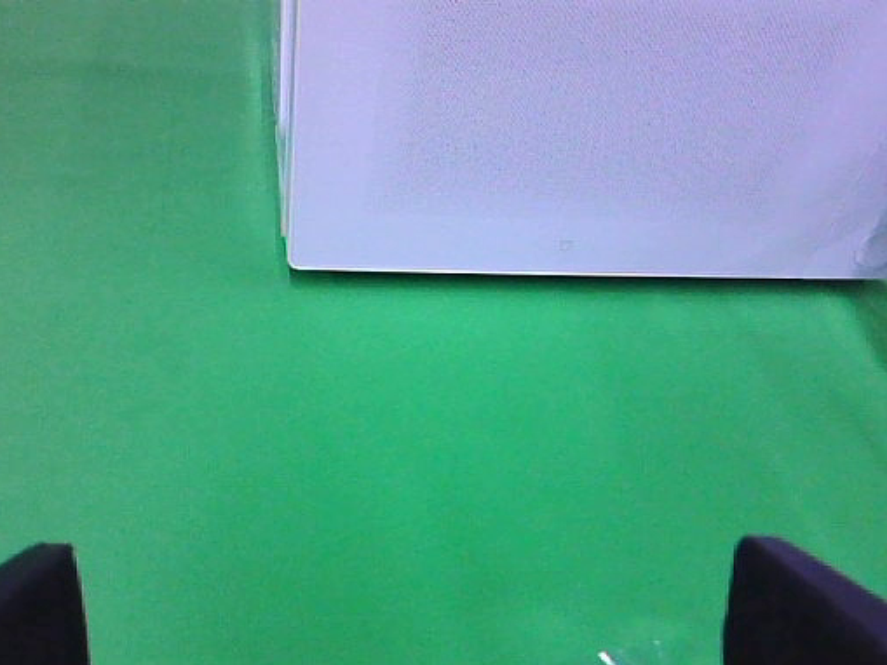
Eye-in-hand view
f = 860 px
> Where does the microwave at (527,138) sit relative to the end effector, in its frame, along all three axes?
6.6 centimeters to the right, 3.1 centimeters up and 35.6 centimeters forward
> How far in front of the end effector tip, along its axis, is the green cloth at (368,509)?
25.7 centimeters
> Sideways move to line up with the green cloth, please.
1.6 centimeters to the left
